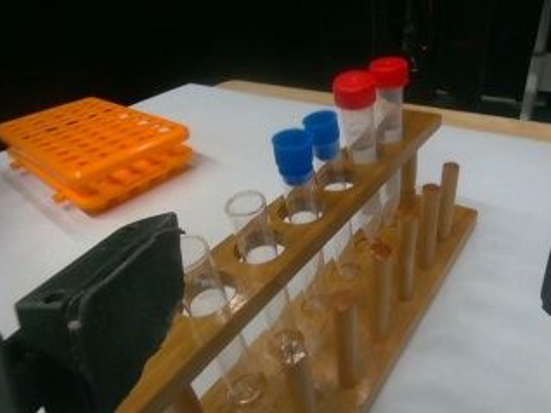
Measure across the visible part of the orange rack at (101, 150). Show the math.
True size ≈ 17.0 cm
Edges: (33, 172), (182, 126)
Apparent size = √((182 − 33)² + (172 − 126)²) = 156 px
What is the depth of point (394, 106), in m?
0.207
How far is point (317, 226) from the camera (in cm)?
16.3
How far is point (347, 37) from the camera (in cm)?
154.9
